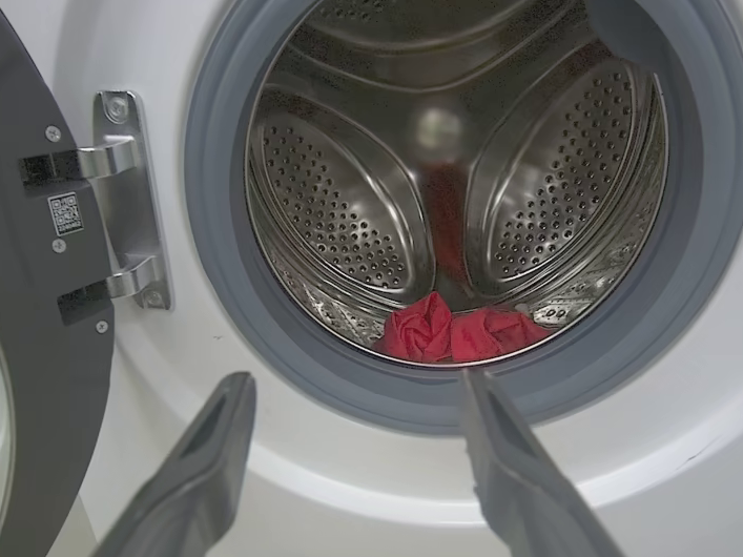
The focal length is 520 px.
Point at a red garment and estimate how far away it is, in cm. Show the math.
Location: (416, 338)
Opposite edges: (384, 325), (448, 327)
Span in pixels = √((448 - 384)² + (327 - 325)²) = 64 px
Real span ≈ 6.6 cm
Distance from the camera = focal length · real span / span in pixels = 520 · 6.6 / 64 = 53.6 cm
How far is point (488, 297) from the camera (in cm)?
75.3
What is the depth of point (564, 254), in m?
0.714
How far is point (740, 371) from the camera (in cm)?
35.3
